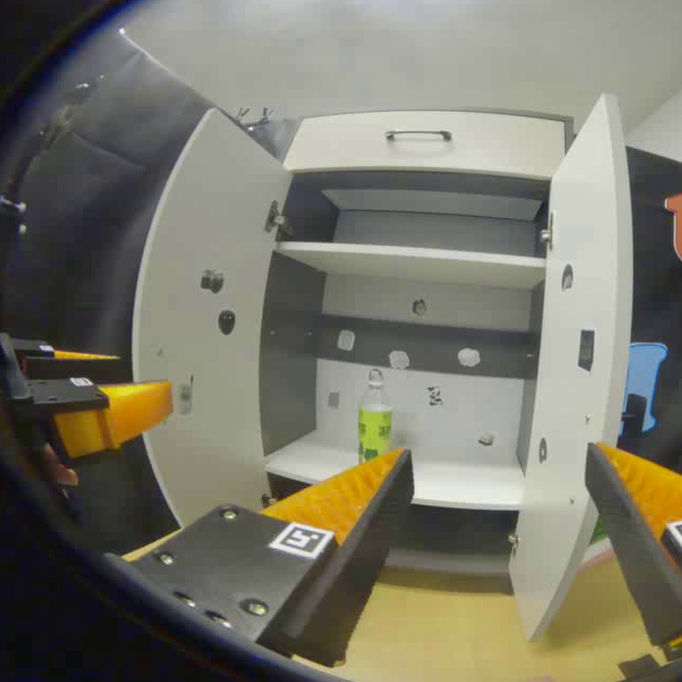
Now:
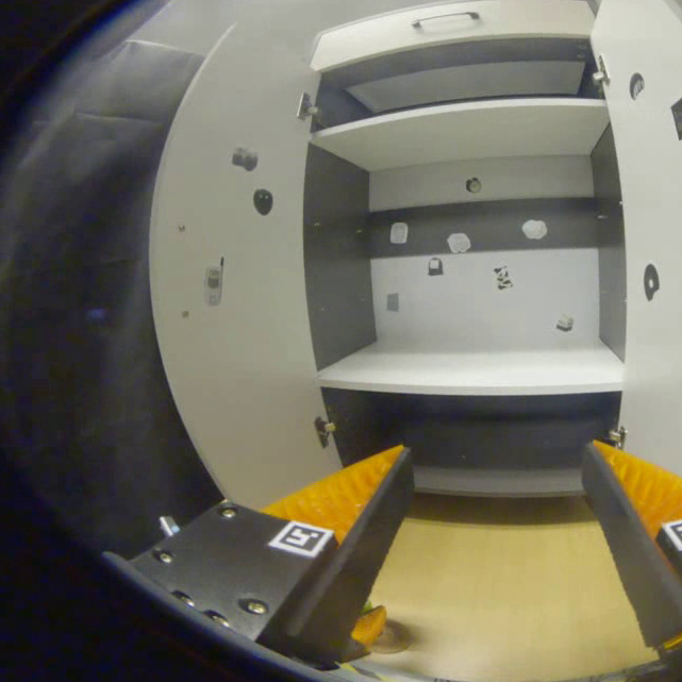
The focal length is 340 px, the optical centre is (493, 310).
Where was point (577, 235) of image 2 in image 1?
[506, 367]
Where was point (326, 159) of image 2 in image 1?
[287, 266]
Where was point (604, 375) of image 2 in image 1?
[508, 494]
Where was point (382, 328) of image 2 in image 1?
[322, 421]
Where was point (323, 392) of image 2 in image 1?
[269, 476]
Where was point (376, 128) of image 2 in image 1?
[337, 253]
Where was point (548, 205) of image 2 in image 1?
[484, 337]
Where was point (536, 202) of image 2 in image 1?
[474, 332]
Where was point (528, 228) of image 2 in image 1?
[463, 355]
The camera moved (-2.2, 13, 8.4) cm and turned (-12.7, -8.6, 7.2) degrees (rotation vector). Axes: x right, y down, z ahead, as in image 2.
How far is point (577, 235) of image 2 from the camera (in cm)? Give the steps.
Same point in image 1: (506, 367)
Lens distortion: too large to triangulate
Estimated depth: about 66.4 cm
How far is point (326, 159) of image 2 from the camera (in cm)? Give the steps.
Same point in image 1: (287, 266)
Lens distortion: too large to triangulate
Estimated depth: about 49.5 cm
